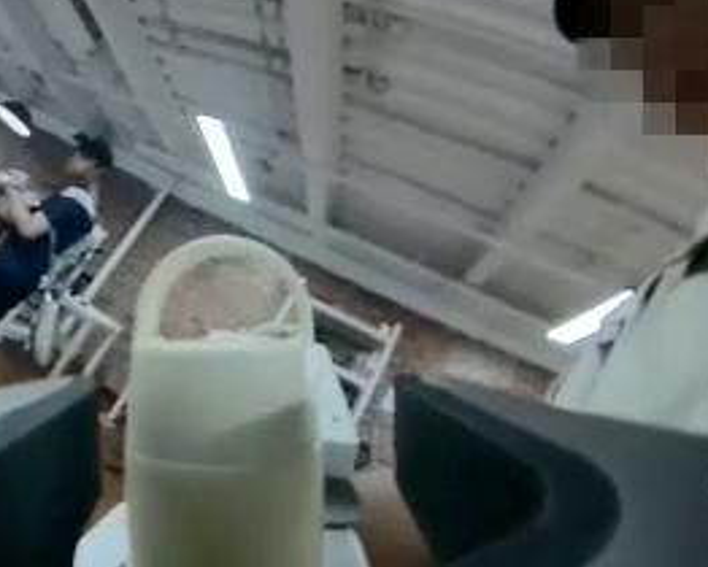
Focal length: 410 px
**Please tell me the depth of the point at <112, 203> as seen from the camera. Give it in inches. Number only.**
163.4

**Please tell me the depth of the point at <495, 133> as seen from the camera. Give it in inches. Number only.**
96.5

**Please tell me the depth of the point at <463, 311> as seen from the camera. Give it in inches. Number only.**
170.2

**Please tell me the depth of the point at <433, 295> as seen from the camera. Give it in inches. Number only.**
169.9

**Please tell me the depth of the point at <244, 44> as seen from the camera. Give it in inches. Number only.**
95.9

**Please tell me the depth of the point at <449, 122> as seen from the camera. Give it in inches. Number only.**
98.8

